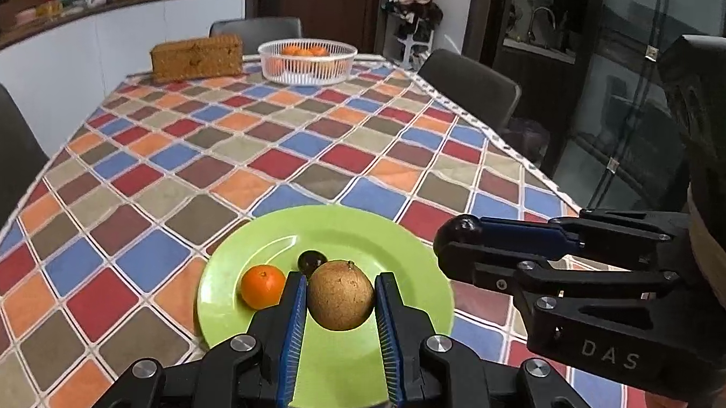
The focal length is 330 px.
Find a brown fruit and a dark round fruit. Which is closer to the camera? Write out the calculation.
Brown fruit: at (339, 289), depth ≈ 11.4 cm
Dark round fruit: at (462, 229), depth ≈ 15.5 cm
Depths: 11.4 < 15.5
Closer to the camera: brown fruit
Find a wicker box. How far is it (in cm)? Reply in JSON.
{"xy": [210, 56], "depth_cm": 77.7}
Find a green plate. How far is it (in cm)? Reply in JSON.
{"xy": [339, 377], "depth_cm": 21.6}
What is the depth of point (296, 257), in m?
0.32
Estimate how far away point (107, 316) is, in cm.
23.8
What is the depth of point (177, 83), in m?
0.78
